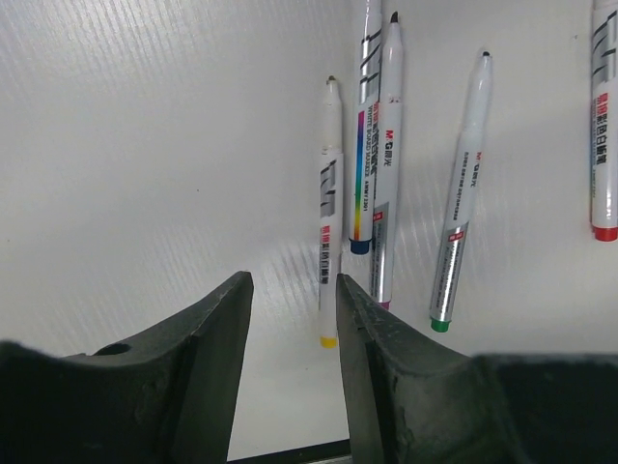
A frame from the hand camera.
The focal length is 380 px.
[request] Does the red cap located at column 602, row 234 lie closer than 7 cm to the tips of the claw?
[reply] No.
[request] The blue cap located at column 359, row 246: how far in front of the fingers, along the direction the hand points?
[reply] ~2.9 cm.
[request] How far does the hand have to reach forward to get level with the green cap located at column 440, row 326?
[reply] ~0.7 cm.
